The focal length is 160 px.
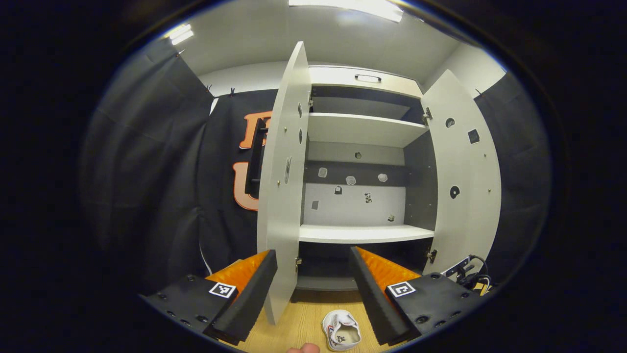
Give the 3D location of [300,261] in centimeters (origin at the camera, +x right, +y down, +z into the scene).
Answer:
(-3.7, 29.1, 42.7)

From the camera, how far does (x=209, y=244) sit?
2.724 feet

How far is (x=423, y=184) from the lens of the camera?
545mm

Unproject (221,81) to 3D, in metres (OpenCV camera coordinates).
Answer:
(-1.042, -1.273, 1.232)

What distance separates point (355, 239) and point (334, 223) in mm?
305

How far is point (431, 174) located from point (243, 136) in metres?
1.101

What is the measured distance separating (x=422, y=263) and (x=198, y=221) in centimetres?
128.3

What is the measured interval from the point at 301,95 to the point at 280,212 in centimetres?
35.0

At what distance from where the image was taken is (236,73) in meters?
1.240

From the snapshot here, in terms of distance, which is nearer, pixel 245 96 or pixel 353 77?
pixel 353 77

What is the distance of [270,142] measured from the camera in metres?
0.215

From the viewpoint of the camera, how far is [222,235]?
85.7 centimetres

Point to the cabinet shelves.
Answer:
(365, 233)

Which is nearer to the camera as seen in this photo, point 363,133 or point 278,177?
point 278,177

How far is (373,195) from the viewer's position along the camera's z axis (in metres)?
0.739

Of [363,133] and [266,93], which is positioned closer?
[363,133]

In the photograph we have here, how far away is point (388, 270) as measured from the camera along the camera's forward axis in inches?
3.62

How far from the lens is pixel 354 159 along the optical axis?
30.11 inches
